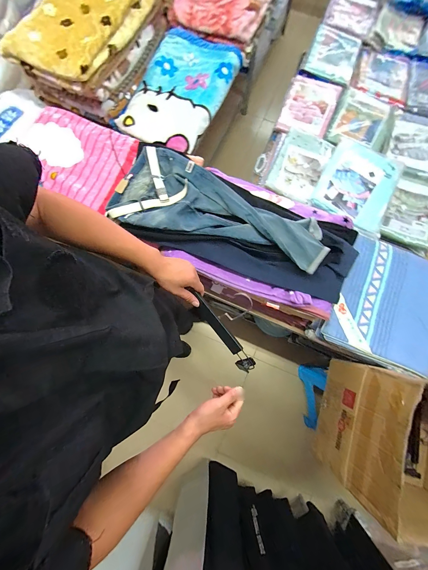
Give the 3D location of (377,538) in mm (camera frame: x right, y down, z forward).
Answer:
(807, 1250, 1093)

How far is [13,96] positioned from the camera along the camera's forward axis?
123.1cm

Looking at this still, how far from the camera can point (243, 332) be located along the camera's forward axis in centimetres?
150.8

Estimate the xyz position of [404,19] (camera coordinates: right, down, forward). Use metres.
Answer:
(1.082, -1.507, 1.256)

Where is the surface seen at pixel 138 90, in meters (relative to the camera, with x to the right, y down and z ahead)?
(-0.402, -1.041, 1.186)

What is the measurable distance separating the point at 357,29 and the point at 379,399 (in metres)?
2.037

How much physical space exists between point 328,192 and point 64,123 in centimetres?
130.2

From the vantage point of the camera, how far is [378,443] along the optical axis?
0.669 m

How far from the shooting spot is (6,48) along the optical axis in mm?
1005

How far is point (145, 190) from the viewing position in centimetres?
91.4

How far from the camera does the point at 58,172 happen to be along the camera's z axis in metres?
1.051

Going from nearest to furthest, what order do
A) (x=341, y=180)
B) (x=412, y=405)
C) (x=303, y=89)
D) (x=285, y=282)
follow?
1. (x=412, y=405)
2. (x=285, y=282)
3. (x=341, y=180)
4. (x=303, y=89)

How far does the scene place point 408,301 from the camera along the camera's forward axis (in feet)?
3.104

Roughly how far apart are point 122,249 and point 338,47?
166.8cm

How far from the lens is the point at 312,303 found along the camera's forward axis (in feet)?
2.744

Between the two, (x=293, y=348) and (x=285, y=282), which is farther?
(x=293, y=348)

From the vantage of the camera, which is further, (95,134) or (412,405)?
(95,134)

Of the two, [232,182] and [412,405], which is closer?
[412,405]

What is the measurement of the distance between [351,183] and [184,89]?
99.4 centimetres

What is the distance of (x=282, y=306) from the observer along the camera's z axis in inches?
37.51

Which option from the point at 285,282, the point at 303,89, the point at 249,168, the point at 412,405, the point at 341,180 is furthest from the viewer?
the point at 249,168

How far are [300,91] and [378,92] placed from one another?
1.311 ft

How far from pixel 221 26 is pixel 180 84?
1.243ft
